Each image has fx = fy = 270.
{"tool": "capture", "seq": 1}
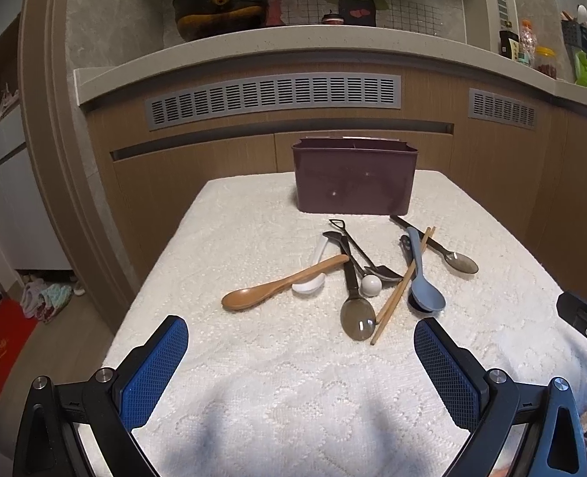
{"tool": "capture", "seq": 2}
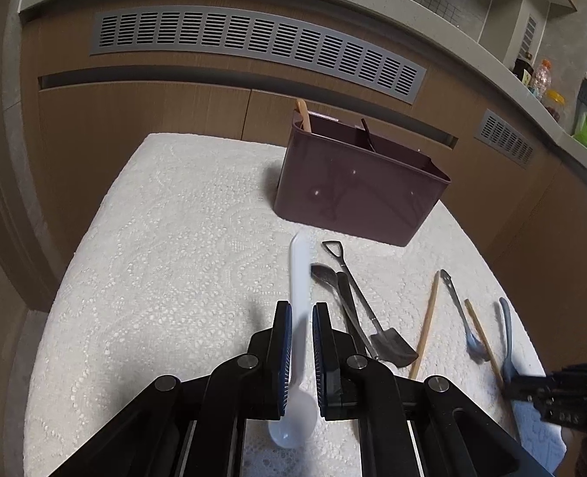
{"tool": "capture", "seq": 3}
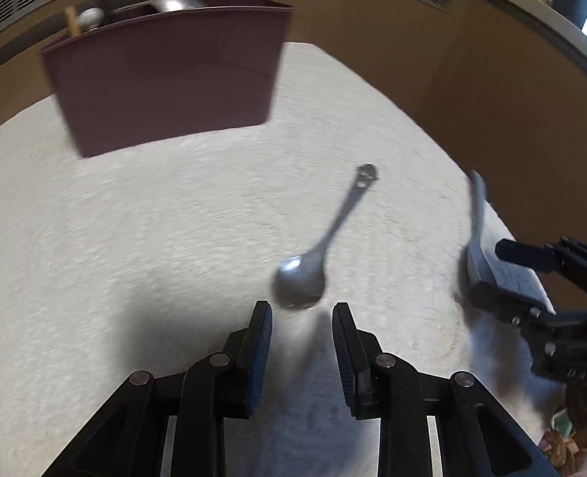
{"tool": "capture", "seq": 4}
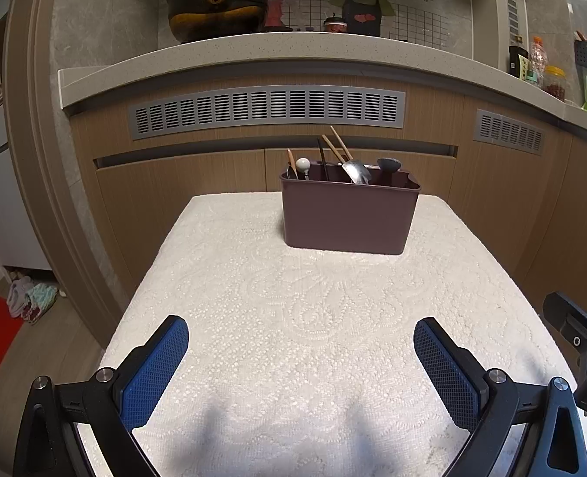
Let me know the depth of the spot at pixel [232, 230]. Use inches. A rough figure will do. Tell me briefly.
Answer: Estimated at 17 inches.
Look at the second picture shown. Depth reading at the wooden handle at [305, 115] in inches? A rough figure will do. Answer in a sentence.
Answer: The depth is 11 inches.
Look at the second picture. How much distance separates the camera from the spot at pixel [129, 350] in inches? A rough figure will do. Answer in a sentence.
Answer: The depth is 6 inches.
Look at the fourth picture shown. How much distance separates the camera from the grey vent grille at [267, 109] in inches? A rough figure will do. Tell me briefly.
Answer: Estimated at 19 inches.
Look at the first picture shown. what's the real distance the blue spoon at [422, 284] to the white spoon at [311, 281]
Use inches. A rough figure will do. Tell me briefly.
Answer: Just about 5 inches.
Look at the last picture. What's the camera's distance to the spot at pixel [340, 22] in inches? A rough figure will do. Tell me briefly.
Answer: Depth: 29 inches.
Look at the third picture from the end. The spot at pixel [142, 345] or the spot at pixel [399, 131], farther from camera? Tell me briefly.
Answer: The spot at pixel [399, 131], by depth.
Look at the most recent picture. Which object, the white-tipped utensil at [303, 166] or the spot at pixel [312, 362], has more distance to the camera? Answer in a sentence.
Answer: The white-tipped utensil at [303, 166] lies farther out.
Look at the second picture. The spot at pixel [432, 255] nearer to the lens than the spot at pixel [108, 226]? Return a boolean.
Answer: False
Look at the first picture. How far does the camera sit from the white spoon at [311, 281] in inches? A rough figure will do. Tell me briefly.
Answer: Roughly 11 inches.
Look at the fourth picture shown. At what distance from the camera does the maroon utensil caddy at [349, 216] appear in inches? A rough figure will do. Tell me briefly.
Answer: 14 inches or so.
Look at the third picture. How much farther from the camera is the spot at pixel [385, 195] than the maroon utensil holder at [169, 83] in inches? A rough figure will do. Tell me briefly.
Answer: Just about 2 inches.
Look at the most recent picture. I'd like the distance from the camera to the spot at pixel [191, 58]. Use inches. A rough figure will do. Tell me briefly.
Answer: Roughly 16 inches.
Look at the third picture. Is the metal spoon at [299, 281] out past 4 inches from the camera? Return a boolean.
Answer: True
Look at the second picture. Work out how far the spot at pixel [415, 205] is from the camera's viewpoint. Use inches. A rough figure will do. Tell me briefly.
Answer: Around 11 inches.
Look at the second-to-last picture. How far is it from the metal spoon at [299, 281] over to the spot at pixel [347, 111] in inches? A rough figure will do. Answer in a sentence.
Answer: I'd say 8 inches.
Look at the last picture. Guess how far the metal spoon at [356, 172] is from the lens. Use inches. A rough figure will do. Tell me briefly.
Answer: About 15 inches.
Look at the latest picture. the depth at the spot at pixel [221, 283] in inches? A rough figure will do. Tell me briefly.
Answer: Around 13 inches.
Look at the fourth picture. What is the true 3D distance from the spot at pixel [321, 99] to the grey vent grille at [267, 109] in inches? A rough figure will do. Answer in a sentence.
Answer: I'd say 4 inches.
